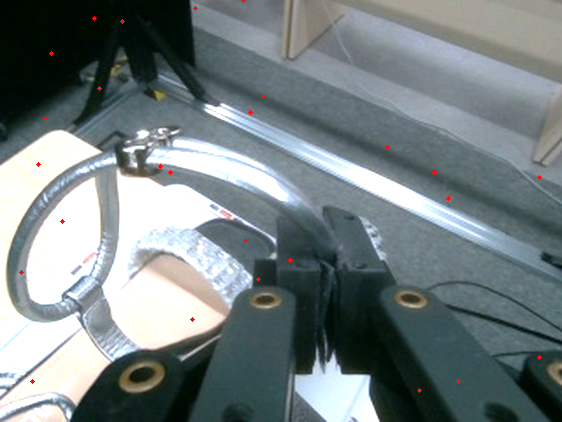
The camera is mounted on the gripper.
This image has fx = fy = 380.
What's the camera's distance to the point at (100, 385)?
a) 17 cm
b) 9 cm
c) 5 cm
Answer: c
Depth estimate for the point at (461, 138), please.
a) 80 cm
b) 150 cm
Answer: b
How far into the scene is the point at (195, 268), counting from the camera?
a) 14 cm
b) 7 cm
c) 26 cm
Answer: c
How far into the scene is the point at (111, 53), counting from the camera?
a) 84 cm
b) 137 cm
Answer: b
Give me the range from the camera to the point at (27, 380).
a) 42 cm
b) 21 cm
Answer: b
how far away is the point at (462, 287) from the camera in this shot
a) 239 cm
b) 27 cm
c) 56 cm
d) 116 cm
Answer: d
